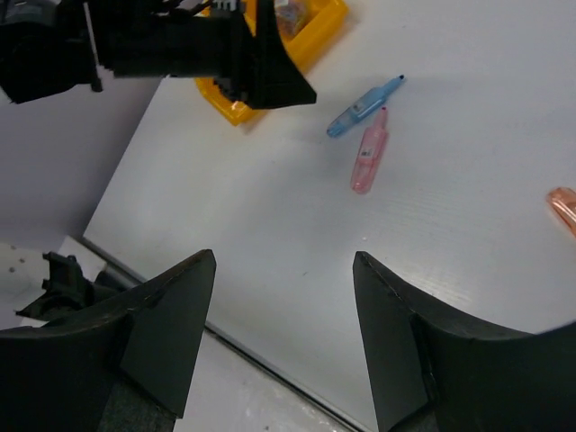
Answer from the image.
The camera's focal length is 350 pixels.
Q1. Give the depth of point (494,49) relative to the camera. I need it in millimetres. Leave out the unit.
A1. 389

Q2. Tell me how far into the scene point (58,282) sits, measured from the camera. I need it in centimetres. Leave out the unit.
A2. 46.4

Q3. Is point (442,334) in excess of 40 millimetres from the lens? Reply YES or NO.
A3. YES

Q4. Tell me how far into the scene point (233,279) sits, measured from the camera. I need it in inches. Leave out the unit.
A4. 18.8

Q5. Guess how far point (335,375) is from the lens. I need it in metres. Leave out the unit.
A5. 0.359

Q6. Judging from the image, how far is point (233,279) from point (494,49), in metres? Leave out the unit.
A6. 0.418

